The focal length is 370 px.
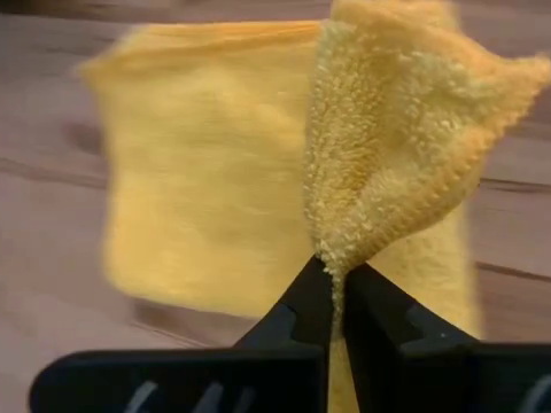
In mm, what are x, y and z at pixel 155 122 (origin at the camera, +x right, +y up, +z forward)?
(-65, 46, 207)

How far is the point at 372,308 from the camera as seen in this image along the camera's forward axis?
0.071 m

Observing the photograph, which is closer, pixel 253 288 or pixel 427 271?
pixel 427 271

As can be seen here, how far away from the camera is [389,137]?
10.0 cm

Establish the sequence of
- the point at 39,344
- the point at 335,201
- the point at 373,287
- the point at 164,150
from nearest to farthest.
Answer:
the point at 373,287 < the point at 335,201 < the point at 164,150 < the point at 39,344

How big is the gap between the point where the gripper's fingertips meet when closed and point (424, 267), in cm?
7.2

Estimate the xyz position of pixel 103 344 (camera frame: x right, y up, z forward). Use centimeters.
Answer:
(-11.5, -9.3, 25.8)

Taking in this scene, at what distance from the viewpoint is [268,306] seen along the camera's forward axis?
0.658ft

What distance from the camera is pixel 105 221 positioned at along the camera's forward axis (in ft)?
0.778

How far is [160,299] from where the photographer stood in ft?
0.749

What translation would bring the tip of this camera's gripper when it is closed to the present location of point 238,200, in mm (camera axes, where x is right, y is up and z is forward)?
(-38, 22, 90)

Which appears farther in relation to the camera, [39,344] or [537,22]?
[39,344]

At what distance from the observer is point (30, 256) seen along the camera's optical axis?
0.269 metres

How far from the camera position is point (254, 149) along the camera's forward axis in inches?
7.40

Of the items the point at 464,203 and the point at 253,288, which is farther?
the point at 253,288

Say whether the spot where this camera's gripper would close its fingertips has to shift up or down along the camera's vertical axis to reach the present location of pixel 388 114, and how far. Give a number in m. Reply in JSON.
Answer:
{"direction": "up", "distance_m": 0.044}

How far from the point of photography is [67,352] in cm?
27.4

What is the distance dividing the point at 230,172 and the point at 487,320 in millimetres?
143

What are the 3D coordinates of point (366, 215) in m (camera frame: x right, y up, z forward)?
(0.024, -0.002, 0.096)

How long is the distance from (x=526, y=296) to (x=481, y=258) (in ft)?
0.082

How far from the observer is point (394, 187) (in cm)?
9.5

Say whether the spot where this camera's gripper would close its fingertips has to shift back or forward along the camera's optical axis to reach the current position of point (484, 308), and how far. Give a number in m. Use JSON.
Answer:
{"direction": "forward", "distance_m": 0.055}

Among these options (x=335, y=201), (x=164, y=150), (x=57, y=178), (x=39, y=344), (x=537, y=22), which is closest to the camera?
(x=335, y=201)

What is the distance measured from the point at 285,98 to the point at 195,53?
0.172ft

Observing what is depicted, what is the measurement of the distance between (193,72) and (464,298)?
0.561 ft

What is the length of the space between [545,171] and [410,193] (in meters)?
0.093
